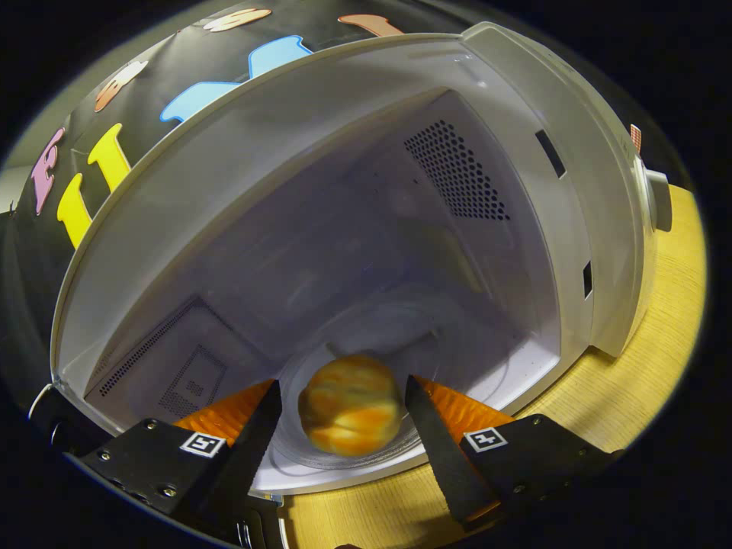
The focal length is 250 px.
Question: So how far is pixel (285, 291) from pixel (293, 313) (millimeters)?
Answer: approximately 33 millimeters

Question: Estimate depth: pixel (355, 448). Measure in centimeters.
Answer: approximately 10.0 centimeters

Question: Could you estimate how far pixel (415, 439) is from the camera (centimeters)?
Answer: approximately 12.1 centimeters

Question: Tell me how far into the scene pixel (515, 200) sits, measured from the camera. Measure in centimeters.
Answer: approximately 8.9 centimeters

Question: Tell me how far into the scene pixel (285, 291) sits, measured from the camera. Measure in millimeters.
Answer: approximately 265 millimeters

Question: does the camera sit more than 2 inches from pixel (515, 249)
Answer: yes

